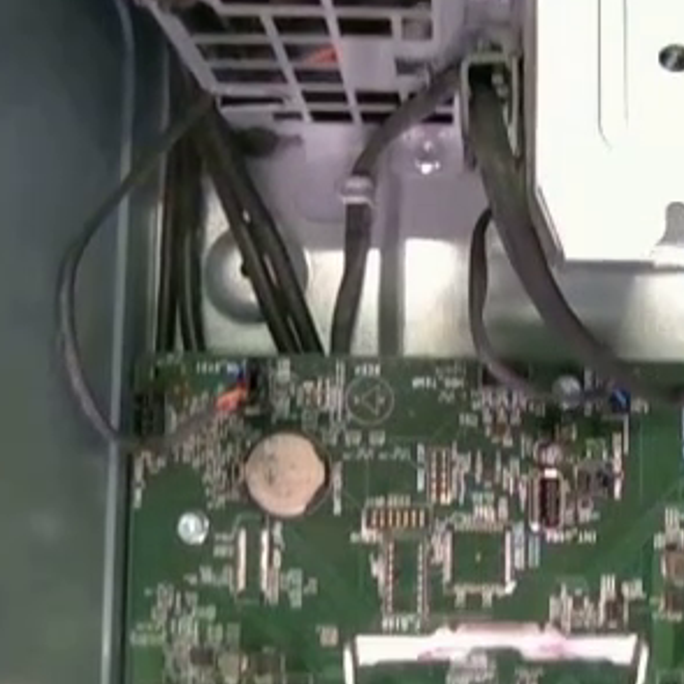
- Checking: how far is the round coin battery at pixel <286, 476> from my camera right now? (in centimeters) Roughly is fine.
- 23 cm
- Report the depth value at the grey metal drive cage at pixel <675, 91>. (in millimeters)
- 158 mm
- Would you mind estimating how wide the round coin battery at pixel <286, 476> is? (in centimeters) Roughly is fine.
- 2 cm
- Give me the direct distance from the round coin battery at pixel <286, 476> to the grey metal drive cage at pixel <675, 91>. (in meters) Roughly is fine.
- 0.13 m
